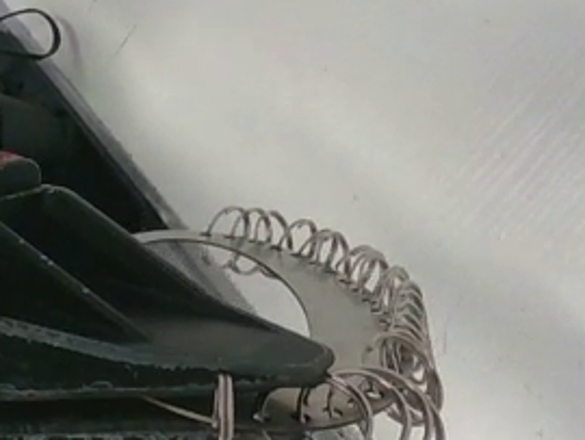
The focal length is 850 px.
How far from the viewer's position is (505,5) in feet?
1.35

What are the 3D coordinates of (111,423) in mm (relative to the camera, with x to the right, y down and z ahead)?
(-34, 38, 154)

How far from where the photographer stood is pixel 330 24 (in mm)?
458

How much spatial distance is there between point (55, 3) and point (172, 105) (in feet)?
0.42

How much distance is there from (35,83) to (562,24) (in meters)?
0.33

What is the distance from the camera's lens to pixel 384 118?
17.13 inches

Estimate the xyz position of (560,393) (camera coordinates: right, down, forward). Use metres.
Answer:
(0.118, 0.077, 0.373)

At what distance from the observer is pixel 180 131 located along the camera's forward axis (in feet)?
1.65

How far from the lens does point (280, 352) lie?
166mm

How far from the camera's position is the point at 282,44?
472mm

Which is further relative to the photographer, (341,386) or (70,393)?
(341,386)

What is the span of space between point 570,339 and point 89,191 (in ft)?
0.98

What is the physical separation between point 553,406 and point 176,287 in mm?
246

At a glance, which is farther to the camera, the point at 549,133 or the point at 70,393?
the point at 549,133

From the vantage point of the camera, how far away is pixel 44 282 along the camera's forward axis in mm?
169

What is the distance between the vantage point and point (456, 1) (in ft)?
1.39

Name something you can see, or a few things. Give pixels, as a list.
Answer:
- keyring [380, 363]

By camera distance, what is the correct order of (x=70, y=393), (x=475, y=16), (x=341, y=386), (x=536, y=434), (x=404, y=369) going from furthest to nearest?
(x=475, y=16) → (x=536, y=434) → (x=404, y=369) → (x=341, y=386) → (x=70, y=393)
